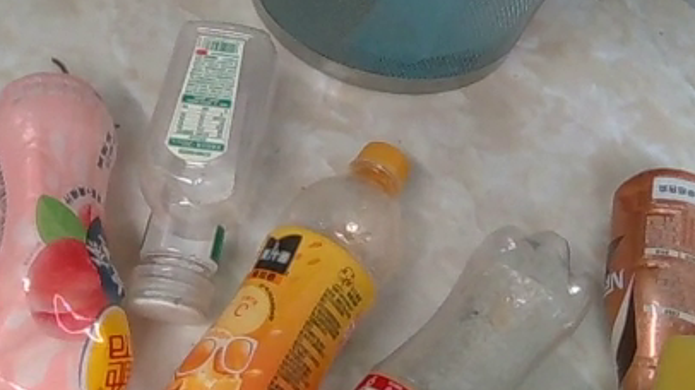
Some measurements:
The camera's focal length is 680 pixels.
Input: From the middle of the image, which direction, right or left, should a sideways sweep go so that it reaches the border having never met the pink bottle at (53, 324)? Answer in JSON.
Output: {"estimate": "right"}
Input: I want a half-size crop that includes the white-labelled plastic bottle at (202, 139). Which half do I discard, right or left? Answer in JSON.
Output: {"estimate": "right"}
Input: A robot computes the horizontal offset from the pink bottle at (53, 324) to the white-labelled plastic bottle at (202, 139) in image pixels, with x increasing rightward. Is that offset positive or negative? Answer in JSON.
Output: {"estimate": "positive"}
